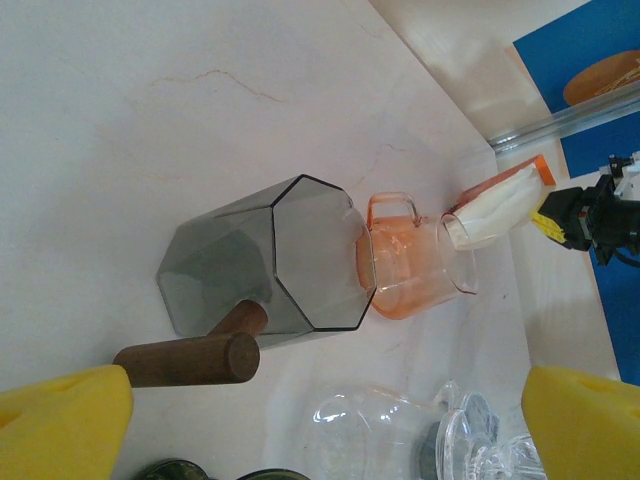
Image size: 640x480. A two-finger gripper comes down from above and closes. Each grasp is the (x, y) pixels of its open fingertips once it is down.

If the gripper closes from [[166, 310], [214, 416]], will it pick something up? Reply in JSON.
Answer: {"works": true}

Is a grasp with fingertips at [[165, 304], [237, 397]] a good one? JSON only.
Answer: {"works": true}

